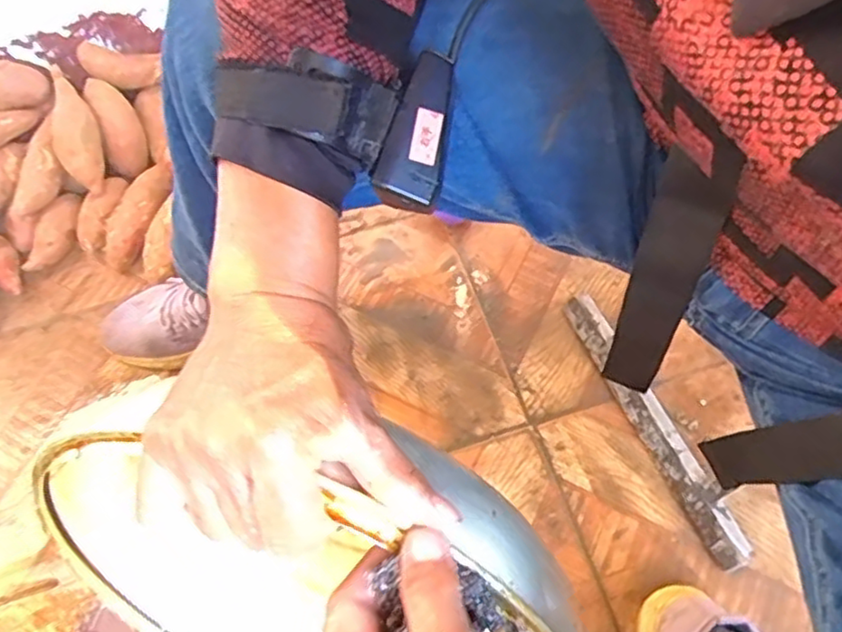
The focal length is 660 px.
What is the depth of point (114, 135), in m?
0.809
